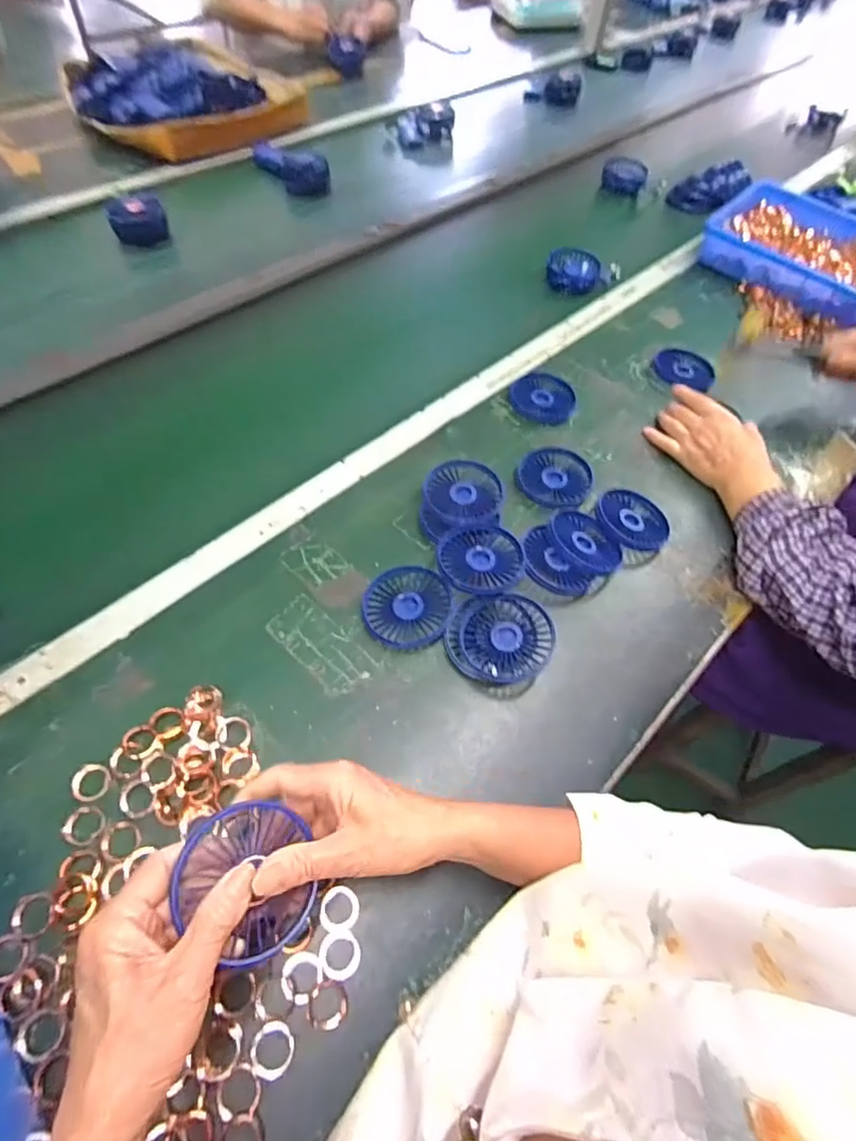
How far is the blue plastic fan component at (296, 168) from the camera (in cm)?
102.9
